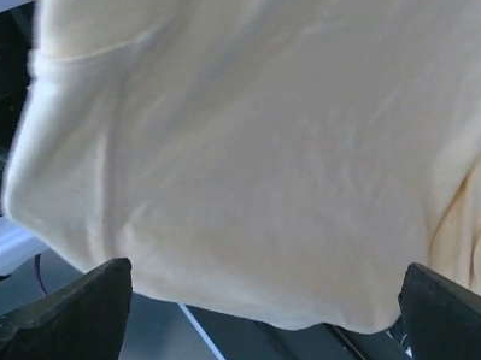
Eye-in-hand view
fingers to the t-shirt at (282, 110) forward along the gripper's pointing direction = 108 millimetres
